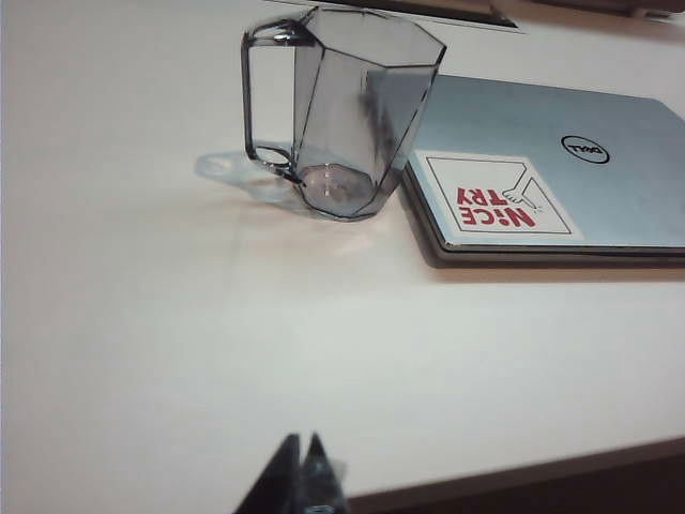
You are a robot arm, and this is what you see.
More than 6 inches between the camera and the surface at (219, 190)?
Yes
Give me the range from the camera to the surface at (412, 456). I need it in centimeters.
Close to 20.4 centimeters.
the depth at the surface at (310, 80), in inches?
Depth: 9.7 inches.
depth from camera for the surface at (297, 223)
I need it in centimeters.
29.5 centimeters.
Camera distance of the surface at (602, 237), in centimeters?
It's about 31.1 centimeters away.
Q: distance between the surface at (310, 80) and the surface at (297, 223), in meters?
roughly 0.085 meters
